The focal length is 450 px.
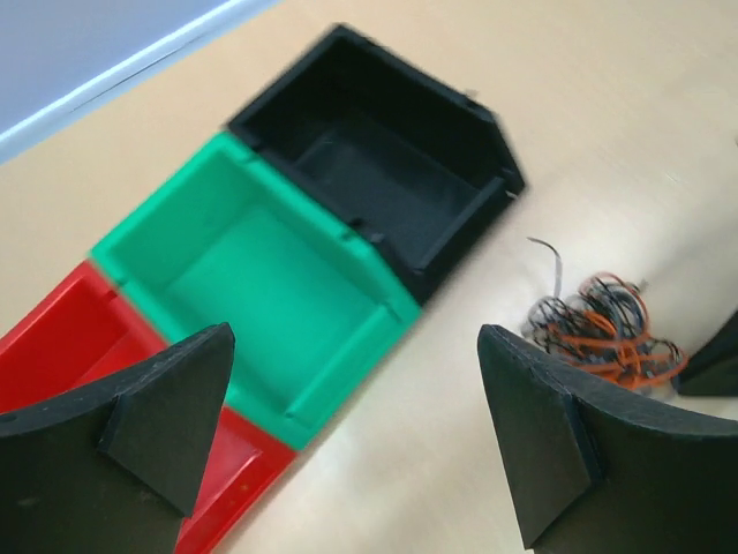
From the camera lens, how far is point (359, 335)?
11.26 inches

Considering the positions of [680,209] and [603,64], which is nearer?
[680,209]

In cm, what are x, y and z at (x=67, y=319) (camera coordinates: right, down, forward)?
(-19.9, 2.3, 29.1)

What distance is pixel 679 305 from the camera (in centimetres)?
31.4

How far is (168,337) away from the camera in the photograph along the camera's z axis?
26.2cm

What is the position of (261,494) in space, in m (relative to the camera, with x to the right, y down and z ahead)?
(-0.068, 0.130, 0.276)

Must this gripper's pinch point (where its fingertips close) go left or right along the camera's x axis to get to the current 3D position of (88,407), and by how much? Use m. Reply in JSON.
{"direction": "left", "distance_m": 0.045}

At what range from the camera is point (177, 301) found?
34.7 cm

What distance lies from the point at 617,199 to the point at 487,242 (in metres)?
0.11

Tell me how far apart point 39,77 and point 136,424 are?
47.4cm

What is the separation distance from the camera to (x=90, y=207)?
1.294ft

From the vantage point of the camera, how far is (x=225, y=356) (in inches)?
5.67

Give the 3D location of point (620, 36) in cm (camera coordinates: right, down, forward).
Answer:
(21.7, -21.6, 39.0)

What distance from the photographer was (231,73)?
1.395ft

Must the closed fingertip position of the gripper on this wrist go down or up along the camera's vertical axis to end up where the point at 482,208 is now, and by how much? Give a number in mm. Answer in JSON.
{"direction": "up", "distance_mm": 67}

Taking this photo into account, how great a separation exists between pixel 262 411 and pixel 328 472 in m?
0.08

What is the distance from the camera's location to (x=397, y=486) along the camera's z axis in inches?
11.73

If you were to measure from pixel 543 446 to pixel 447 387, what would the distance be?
0.22 metres

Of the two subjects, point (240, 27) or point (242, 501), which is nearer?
point (242, 501)

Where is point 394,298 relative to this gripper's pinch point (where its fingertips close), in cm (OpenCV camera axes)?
(2.0, -0.7, 13.8)

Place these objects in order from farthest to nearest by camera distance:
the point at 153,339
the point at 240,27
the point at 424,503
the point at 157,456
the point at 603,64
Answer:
the point at 240,27
the point at 603,64
the point at 424,503
the point at 153,339
the point at 157,456

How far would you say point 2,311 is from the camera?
1.218ft

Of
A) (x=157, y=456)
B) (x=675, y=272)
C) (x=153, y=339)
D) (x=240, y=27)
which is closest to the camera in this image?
(x=157, y=456)

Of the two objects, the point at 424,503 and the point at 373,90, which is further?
the point at 373,90

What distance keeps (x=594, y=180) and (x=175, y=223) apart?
31.6cm

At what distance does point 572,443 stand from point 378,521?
0.812 ft

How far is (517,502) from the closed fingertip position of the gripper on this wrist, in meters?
0.07
